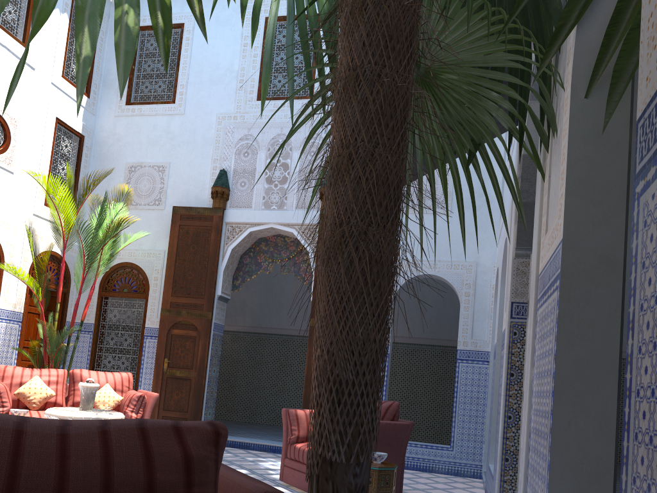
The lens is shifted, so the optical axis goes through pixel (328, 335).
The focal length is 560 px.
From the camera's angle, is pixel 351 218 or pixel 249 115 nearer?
pixel 351 218

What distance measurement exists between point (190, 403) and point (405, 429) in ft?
9.37

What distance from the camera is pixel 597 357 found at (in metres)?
1.43

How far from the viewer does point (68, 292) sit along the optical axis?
250 inches

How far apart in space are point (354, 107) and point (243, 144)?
18.0 feet

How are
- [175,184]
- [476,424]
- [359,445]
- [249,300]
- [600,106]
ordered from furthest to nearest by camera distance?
1. [249,300]
2. [175,184]
3. [476,424]
4. [600,106]
5. [359,445]

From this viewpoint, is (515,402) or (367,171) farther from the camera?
(515,402)

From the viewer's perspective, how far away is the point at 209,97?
6312mm

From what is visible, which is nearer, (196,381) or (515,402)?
(515,402)

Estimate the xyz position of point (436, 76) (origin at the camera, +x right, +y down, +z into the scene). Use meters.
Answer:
(0.37, -0.88, 1.91)

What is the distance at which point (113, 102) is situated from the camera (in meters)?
6.60

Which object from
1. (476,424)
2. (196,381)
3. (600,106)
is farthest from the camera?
(196,381)

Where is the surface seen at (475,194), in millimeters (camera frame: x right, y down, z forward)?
(1444, -1378, 5513)

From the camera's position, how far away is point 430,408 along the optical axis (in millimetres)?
7635

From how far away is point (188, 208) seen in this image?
6.10m

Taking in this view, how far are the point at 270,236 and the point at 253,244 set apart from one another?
0.72 feet

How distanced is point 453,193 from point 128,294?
3673 mm

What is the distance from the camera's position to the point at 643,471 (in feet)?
2.32

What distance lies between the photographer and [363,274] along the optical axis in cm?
99

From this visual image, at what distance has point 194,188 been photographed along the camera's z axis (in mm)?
6239

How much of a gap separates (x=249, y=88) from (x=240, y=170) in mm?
937

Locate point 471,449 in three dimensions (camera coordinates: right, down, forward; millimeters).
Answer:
(1345, 1071, 5270)

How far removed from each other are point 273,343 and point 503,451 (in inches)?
217
